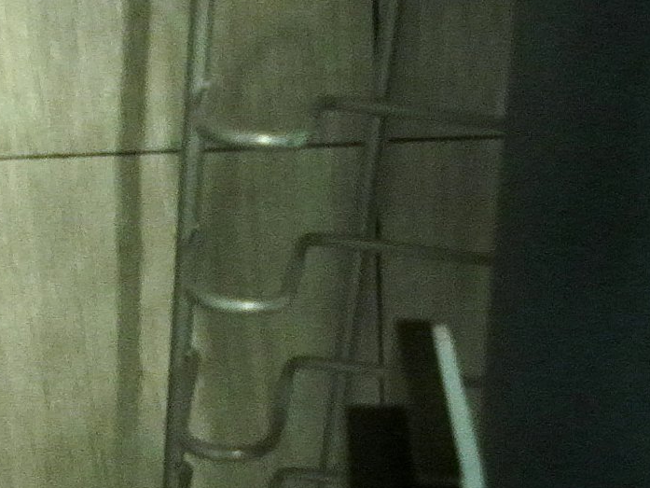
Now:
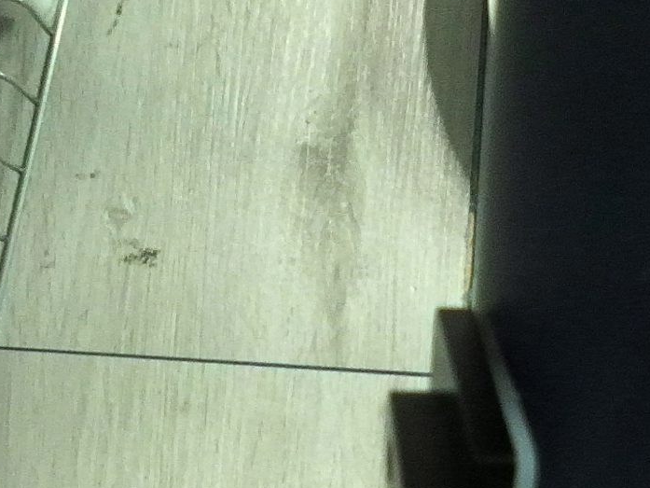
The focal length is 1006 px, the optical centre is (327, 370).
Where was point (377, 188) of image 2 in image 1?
out of view
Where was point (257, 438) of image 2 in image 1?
out of view
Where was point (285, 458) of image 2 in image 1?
out of view
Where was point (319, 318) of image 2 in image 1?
out of view
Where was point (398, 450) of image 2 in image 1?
on the gripper
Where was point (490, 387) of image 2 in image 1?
on the gripper
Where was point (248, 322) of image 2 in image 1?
out of view
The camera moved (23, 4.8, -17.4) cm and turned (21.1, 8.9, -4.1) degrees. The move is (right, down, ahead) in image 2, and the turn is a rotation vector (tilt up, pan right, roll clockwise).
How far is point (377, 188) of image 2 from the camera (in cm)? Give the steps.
Match in image 1: out of view, so can't triangulate
Depth by eye ≈ 40.8 cm
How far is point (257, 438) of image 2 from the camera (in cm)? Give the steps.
Match in image 1: out of view, so can't triangulate
Depth by eye ≈ 40.6 cm
